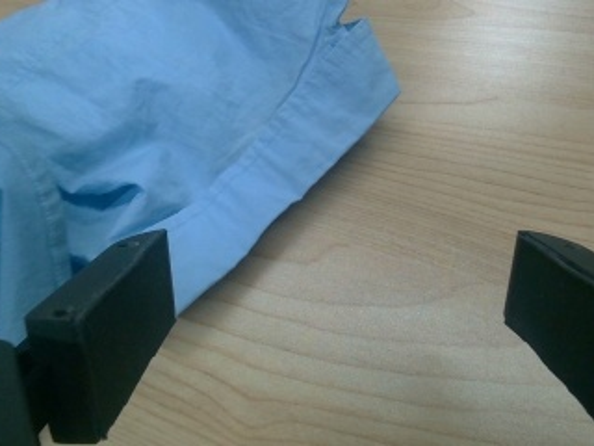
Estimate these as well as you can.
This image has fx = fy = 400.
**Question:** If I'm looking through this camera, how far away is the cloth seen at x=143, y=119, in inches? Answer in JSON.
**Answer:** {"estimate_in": 7.9}

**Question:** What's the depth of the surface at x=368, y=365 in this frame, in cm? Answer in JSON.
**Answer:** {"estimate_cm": 14.5}

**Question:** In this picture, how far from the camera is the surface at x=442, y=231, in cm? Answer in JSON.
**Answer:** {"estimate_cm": 16.4}

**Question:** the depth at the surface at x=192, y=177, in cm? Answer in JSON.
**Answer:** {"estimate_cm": 18.5}

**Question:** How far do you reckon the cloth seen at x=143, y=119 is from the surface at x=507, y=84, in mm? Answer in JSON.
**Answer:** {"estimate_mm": 180}

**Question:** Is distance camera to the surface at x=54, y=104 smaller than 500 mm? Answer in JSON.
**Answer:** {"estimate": true}

